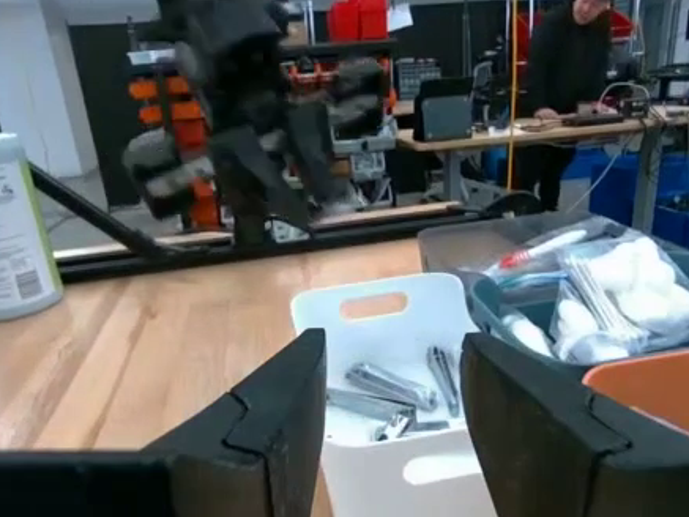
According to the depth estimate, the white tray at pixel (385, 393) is 420 millimeters from the camera.
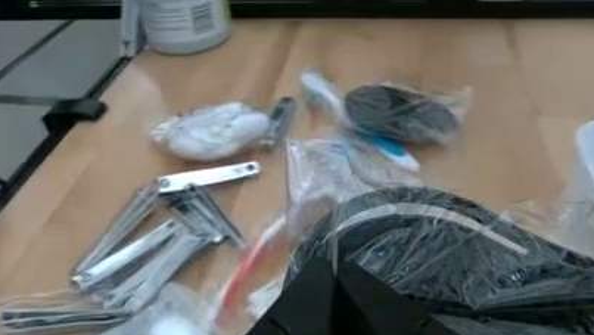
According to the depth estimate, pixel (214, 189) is 364 millimeters from the camera.
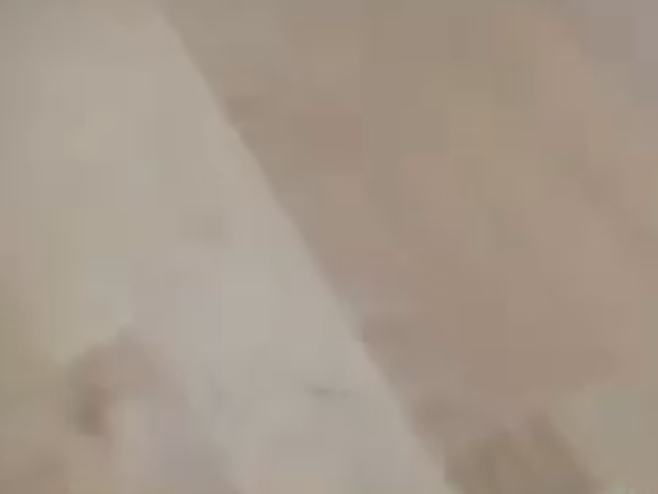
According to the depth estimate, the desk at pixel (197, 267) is 264 millimeters from the camera.
